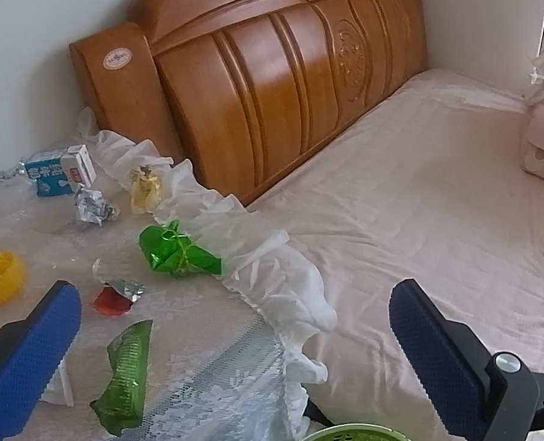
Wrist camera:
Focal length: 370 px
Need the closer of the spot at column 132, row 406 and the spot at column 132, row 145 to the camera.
spot at column 132, row 406

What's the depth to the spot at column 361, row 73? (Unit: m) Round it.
1.12

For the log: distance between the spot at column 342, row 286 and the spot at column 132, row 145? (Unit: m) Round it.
0.50

